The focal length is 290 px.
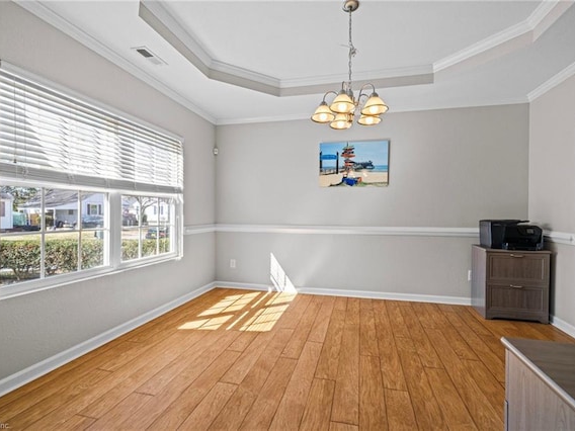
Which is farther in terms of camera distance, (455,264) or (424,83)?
(455,264)

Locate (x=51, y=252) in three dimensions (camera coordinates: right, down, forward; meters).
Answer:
(-1.87, 0.29, 2.35)

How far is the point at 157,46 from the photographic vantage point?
2.56 metres

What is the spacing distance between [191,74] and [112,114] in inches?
35.3

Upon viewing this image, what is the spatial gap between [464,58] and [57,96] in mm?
3698

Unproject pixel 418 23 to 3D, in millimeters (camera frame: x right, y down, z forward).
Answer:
(1127, -1643, 2418)

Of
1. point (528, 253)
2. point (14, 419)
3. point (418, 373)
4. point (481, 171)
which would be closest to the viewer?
point (14, 419)

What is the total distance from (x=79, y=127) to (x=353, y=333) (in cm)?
312

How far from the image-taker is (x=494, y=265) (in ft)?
10.4

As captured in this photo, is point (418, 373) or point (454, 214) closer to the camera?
point (418, 373)

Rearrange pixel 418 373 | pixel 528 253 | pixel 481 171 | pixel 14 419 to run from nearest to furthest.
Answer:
1. pixel 14 419
2. pixel 418 373
3. pixel 528 253
4. pixel 481 171

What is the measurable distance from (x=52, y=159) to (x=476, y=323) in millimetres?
4310

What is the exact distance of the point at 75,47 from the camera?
2.41 m

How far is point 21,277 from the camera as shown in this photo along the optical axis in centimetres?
215

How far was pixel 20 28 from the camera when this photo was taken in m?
2.05

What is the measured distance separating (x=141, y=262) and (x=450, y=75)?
3.87m

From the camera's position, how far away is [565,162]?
2860 millimetres

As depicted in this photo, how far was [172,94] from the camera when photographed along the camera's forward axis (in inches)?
139

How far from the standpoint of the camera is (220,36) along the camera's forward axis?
8.92 feet

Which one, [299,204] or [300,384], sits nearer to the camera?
[300,384]

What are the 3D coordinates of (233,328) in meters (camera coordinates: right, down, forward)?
(-0.56, 1.19, 3.05)

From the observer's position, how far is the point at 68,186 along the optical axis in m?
2.41

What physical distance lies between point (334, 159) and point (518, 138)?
233 cm
